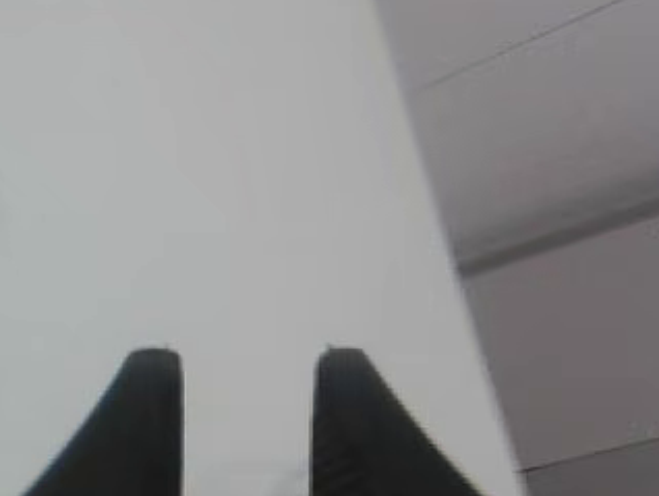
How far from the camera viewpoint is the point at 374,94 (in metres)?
0.913

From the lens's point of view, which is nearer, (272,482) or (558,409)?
(272,482)

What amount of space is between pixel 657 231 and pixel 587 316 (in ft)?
0.651

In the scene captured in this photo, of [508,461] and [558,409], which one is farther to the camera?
[558,409]

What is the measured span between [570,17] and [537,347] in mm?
887

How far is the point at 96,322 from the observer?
0.484 m

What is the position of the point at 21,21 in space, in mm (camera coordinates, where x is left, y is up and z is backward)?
(162, 119, -518)

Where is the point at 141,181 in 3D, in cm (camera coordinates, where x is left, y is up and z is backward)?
(10.4, 3.6, -55.8)

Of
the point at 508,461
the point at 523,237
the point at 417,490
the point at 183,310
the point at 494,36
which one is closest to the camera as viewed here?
the point at 417,490

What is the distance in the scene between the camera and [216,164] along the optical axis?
0.632 metres

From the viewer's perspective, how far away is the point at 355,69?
2.949ft

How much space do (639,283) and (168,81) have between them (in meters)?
1.411

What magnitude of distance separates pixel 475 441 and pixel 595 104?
2.507ft

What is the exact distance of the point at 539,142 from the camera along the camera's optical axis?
152.7 cm

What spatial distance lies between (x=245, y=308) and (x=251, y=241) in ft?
0.166

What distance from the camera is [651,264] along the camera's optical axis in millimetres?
1857

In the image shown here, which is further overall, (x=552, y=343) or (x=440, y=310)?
(x=552, y=343)

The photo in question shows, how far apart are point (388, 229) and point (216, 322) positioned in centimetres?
28.4

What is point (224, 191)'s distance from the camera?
630mm

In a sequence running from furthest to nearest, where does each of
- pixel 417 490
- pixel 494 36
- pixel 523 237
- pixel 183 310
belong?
1. pixel 523 237
2. pixel 494 36
3. pixel 183 310
4. pixel 417 490

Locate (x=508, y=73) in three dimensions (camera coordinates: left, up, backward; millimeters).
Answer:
(-227, 222, -1310)

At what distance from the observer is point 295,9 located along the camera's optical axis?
83.5 centimetres

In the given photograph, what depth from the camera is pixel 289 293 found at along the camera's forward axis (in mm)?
650
